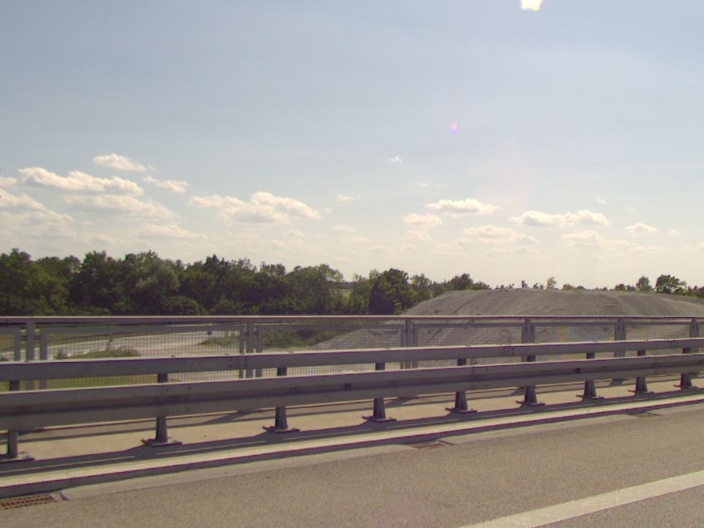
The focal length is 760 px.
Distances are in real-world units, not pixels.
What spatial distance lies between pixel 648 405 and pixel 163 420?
6752 mm

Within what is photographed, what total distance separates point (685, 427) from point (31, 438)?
733 cm

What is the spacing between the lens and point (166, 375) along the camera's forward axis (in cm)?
754

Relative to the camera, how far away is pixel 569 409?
33.0ft

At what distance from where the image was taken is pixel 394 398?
10.1m

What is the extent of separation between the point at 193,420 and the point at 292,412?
1.25 m

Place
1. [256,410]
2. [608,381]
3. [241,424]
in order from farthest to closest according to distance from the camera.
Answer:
[608,381]
[256,410]
[241,424]

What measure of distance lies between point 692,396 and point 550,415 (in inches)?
138

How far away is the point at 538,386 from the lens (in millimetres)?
11813

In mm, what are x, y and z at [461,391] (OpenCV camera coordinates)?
(1452, 1609, 9872)

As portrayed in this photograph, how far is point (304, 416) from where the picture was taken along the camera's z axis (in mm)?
8896

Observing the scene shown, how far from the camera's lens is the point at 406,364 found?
412 inches

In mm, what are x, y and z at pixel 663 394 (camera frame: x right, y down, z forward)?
(4904, 1966, 11620)

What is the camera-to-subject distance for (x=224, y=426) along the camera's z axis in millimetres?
8218

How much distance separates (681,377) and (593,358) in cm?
389

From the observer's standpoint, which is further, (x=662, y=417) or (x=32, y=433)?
(x=662, y=417)

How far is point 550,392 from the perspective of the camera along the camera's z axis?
11304 millimetres

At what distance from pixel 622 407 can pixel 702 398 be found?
2048 mm

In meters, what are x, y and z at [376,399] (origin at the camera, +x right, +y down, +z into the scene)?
(0.31, 1.57, 9.09)

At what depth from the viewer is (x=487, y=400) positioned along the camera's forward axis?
34.4 ft

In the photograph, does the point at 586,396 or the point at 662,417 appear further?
the point at 586,396

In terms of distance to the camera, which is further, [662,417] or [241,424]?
[662,417]

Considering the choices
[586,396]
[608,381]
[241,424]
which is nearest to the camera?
[241,424]
